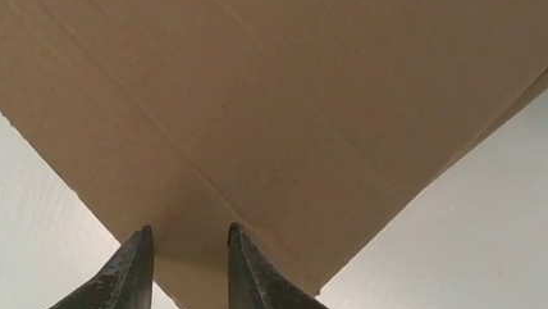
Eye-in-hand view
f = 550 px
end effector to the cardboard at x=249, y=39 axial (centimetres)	5.4
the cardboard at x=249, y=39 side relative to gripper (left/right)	right
